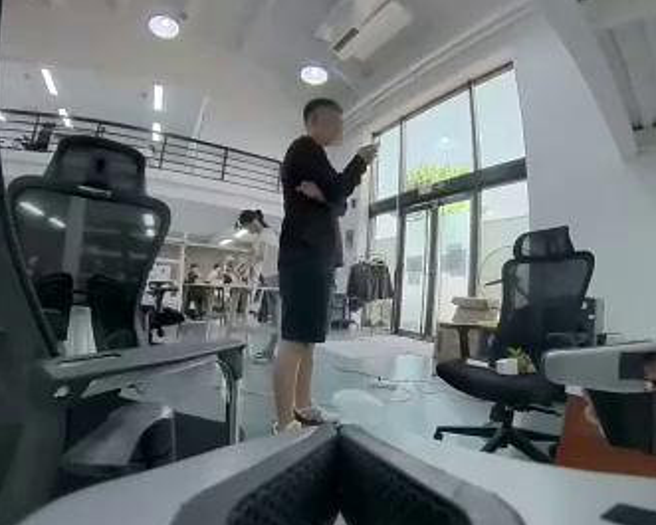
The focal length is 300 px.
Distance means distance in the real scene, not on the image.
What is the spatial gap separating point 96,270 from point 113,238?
11.8 centimetres

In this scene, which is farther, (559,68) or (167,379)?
(559,68)

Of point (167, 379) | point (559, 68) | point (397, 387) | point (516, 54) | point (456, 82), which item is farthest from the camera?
point (456, 82)

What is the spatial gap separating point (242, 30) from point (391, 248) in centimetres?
539.5

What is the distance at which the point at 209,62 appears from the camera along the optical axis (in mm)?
5329

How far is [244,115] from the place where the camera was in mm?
6033

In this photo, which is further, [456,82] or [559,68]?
[456,82]

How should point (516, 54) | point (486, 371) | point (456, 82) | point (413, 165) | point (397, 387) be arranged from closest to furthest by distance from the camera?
point (486, 371) < point (397, 387) < point (516, 54) < point (456, 82) < point (413, 165)

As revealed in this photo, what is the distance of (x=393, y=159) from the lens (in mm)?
5856

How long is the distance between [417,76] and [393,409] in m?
5.463

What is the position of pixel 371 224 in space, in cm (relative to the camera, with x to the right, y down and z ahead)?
(91.7, -80.3, 626.4)

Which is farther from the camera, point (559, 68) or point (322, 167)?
point (559, 68)

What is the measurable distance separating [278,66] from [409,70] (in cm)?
292.7

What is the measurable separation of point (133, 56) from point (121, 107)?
40.48 inches

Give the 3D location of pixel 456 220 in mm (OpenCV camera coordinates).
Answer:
(2005, -668, 4435)

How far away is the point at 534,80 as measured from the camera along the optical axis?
314.3 cm

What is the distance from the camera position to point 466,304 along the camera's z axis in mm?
3564

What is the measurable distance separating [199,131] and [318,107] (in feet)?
17.419

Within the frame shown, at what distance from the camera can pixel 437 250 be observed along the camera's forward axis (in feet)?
15.414

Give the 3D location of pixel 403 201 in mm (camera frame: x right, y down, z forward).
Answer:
(1381, -1145, 5382)

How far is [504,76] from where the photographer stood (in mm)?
3806

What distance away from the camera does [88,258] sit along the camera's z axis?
79.0 cm

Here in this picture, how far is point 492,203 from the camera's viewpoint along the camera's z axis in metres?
3.930
